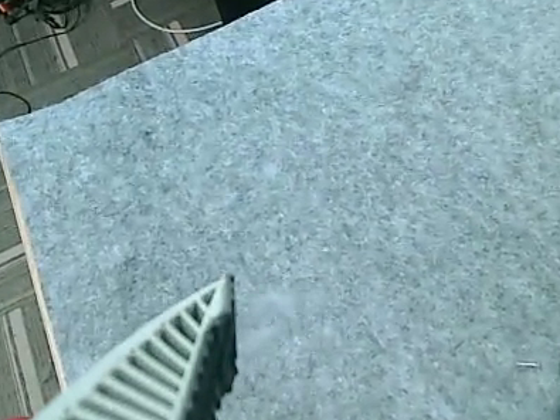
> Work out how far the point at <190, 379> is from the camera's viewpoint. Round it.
10 centimetres
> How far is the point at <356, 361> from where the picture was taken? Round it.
30 centimetres
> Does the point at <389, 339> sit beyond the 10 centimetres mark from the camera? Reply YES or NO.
YES
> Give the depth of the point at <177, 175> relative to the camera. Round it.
36 centimetres
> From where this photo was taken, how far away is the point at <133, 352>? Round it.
10 centimetres
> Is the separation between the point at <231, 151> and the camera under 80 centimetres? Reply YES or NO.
YES
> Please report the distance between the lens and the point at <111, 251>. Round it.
35 centimetres
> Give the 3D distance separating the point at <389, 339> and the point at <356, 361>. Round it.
2 centimetres
